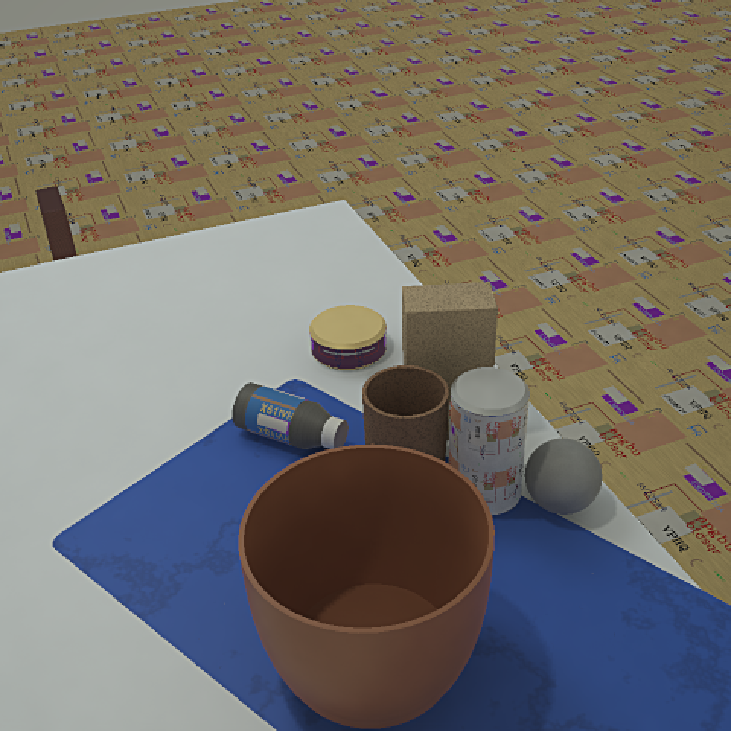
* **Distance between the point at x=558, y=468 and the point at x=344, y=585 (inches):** 8.0 in
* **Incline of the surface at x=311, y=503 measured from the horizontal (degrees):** 87 degrees
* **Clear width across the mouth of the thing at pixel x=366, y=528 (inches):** 6.6 in
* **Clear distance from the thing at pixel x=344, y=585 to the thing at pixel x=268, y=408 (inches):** 5.5 in
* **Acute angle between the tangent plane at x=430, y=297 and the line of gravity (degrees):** 90 degrees
